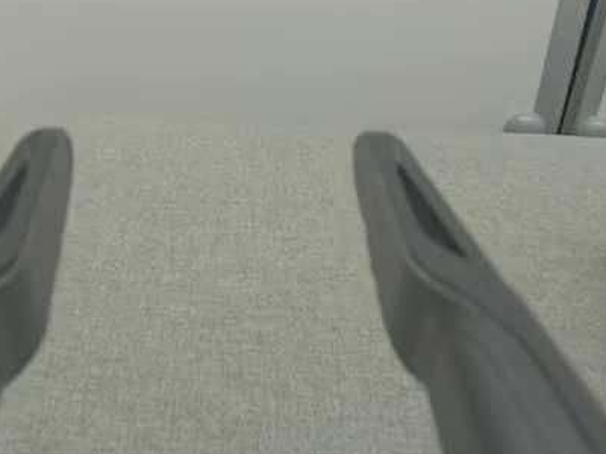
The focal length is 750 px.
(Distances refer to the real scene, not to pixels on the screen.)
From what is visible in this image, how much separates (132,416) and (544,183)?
251mm

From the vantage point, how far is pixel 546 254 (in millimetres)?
344

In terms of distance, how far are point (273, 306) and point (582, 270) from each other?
5.35 inches

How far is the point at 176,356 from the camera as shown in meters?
0.279

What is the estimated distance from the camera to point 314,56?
72.7 centimetres

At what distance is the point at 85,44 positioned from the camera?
0.720 metres

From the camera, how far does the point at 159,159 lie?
407mm

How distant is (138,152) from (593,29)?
51.0cm

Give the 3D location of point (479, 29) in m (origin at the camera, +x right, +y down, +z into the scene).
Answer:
(0.171, -0.191, 0.713)

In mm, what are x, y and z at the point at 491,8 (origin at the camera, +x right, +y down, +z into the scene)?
(181, -208, 700)

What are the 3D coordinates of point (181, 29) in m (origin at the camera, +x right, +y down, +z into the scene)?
(-0.120, -0.195, 0.711)

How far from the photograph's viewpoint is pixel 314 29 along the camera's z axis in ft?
2.334

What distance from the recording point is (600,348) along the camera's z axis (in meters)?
0.296

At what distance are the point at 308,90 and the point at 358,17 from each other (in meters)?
0.091

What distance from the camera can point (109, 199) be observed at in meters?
0.366

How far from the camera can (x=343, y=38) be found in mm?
717

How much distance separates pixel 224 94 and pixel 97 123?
1.030ft
